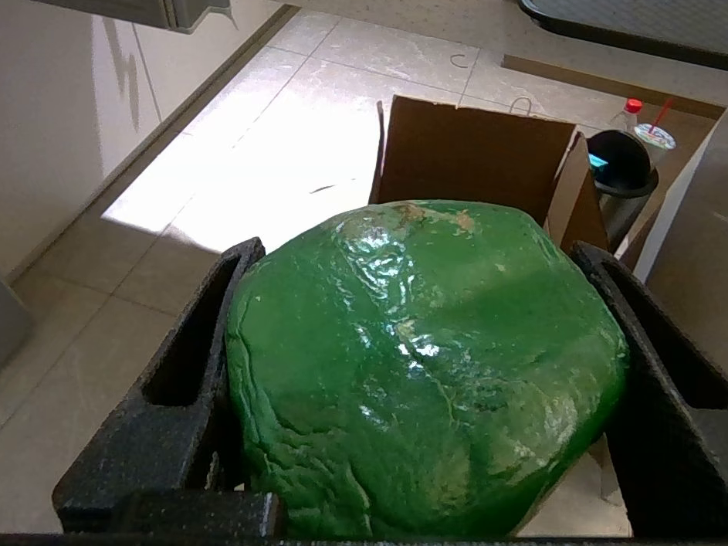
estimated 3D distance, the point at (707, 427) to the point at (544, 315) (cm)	2.8
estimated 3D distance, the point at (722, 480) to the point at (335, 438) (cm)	5.1
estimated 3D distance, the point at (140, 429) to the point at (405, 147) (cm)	97.5
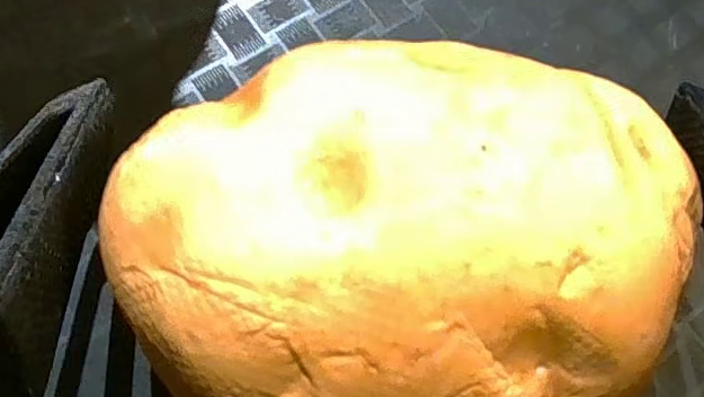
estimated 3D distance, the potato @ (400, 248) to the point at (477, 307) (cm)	1.1
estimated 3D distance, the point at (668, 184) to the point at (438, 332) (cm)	3.4
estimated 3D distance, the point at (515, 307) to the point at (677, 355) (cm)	7.3
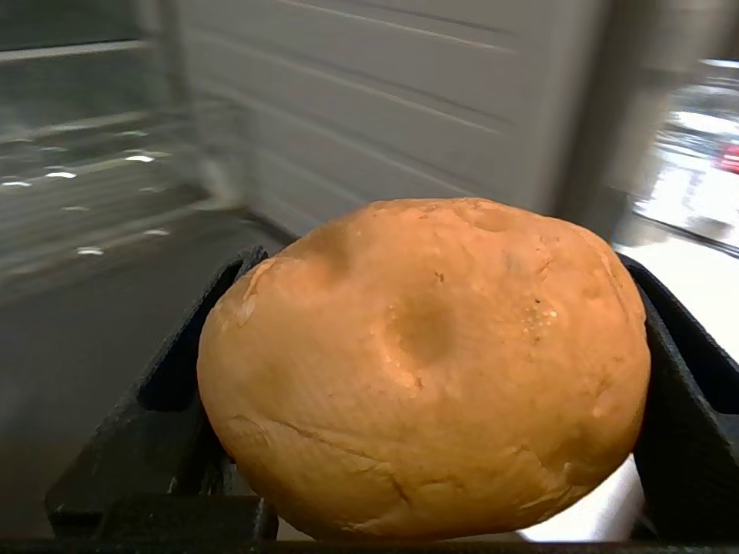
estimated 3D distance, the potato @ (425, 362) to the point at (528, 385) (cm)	1.4
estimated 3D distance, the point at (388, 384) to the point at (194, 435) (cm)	3.1
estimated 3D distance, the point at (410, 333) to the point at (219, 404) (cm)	3.0
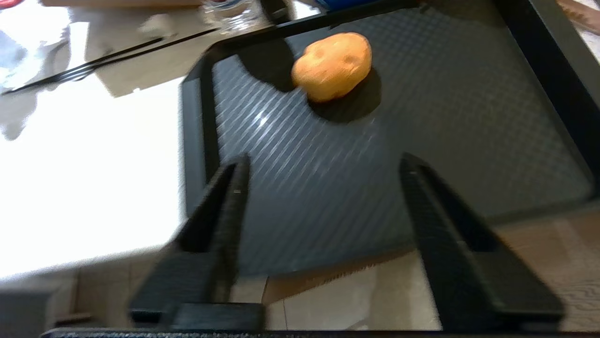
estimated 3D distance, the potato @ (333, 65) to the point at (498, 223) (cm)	21.8
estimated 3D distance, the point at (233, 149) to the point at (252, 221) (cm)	9.1
